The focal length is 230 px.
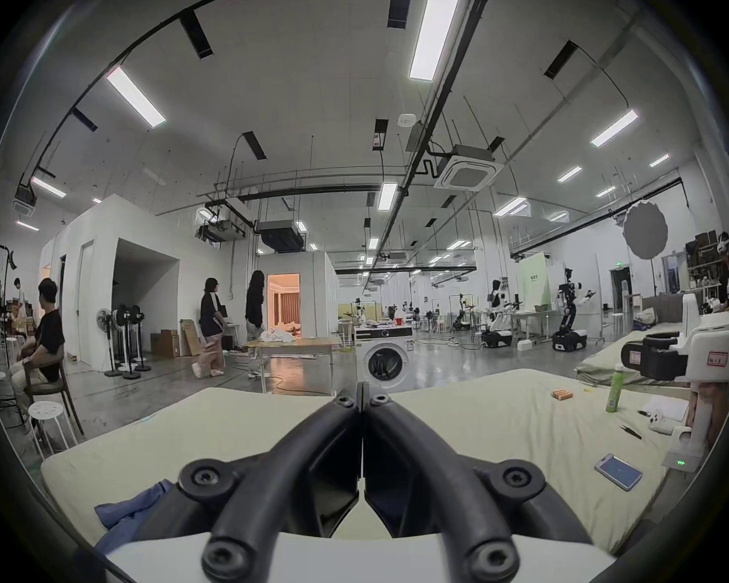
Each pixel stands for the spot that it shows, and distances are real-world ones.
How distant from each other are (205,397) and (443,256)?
9361mm

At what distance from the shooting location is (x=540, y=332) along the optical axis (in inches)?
188.23

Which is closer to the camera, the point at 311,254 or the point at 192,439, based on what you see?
the point at 192,439

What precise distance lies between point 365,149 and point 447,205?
475.0 cm

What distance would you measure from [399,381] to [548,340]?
4559mm

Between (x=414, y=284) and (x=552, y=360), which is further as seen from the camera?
(x=414, y=284)

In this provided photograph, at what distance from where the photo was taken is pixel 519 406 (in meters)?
0.727

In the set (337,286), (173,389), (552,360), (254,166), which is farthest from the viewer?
(337,286)

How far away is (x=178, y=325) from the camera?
4.133 metres

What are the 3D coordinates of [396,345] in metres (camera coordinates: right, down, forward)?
(0.328, 0.552, 2.235)

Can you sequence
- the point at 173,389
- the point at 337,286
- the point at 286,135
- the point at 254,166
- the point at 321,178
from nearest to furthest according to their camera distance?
the point at 173,389 < the point at 286,135 < the point at 254,166 < the point at 321,178 < the point at 337,286

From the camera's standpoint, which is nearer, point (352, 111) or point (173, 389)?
point (173, 389)

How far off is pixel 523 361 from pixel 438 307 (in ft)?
18.669

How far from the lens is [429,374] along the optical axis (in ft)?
11.047

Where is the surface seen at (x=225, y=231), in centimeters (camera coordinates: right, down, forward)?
(-400.6, -172.0, 552.6)

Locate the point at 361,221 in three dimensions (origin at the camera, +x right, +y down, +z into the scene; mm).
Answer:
(-133, -3049, 9537)

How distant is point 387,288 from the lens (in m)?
8.906

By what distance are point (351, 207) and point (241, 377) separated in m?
7.655

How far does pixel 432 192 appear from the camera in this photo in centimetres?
778.8

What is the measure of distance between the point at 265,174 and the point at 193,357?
5661 millimetres

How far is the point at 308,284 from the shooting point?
23.727 ft

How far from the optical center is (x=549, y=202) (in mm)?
7517

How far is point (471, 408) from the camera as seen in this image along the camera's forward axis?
32.42 inches
